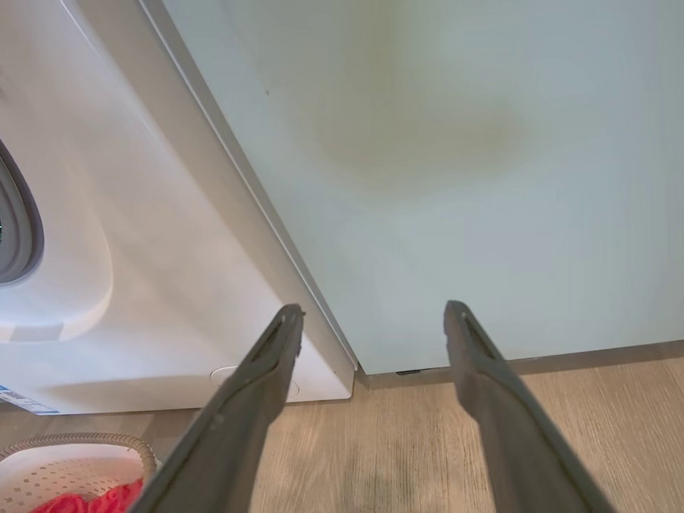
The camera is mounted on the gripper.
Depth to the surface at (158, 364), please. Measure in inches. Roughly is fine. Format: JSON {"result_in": 17}
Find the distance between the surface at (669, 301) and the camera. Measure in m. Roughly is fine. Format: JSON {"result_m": 0.29}
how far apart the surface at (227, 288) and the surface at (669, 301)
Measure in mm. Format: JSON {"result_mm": 398}
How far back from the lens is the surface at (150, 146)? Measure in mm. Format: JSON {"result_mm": 217}
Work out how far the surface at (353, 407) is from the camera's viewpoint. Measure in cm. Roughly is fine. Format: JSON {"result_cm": 48}
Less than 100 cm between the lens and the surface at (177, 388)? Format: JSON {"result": true}
